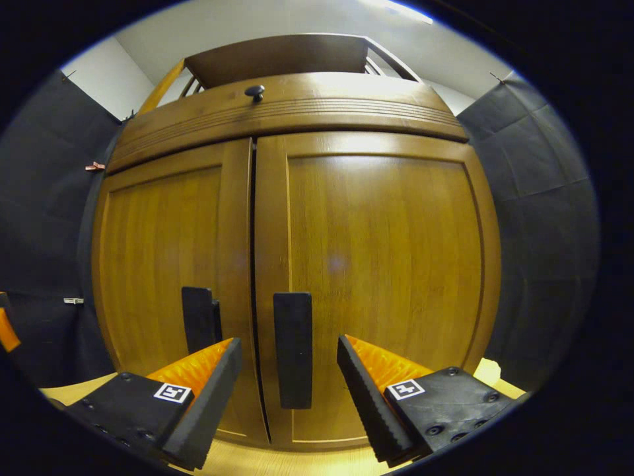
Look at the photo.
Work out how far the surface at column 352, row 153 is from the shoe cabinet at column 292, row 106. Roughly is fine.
It's about 10 centimeters.
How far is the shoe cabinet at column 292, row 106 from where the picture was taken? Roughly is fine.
Roughly 19 centimeters.
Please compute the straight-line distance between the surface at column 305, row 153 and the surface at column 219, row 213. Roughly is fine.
Straight line: 10 centimeters.
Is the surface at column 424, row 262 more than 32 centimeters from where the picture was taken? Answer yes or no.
No.
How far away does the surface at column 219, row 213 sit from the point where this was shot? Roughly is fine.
Roughly 18 centimeters.
